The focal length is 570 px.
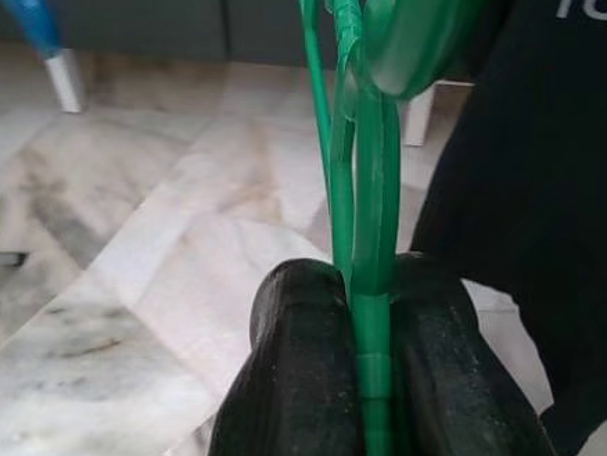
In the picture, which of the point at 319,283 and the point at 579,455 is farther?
the point at 579,455

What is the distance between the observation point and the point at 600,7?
416mm

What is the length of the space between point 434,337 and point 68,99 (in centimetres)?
131.1

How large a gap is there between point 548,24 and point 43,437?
825 millimetres

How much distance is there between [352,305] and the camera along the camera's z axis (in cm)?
8.1

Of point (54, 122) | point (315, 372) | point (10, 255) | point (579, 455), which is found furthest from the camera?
point (54, 122)

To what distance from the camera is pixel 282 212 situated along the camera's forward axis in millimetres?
1085

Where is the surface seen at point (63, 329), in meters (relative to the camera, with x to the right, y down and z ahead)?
(-0.392, 0.166, 0.930)

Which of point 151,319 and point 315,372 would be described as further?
point 151,319

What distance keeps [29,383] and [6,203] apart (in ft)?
1.284

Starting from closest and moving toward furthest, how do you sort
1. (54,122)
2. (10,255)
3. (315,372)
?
(315,372), (10,255), (54,122)

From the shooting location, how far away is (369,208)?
80 millimetres

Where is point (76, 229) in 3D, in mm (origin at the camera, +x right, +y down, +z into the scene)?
(-416, 3, 1056)

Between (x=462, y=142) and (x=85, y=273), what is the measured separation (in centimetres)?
69.9

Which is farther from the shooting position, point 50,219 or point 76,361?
point 50,219

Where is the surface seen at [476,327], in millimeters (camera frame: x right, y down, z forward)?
(23, 13, 74)

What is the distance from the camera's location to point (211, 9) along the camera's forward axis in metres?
0.938

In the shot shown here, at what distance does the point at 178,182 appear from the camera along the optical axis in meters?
1.134

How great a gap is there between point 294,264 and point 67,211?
43.15 inches

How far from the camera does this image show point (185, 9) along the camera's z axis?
94.4 centimetres

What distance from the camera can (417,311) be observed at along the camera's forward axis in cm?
7.4

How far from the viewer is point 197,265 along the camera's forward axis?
1008 mm

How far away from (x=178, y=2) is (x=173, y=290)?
474 millimetres
